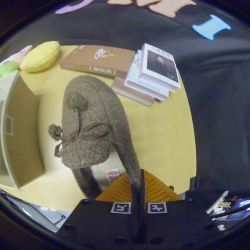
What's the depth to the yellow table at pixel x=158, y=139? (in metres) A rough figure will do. Around 0.40 metres.
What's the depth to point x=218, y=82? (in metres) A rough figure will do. Around 0.62 metres.
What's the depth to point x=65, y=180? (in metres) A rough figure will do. Around 0.26 metres.
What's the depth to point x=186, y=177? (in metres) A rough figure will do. Around 0.40 metres.
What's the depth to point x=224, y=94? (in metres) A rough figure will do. Around 0.60 metres.
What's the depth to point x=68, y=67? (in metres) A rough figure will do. Around 0.34 metres.
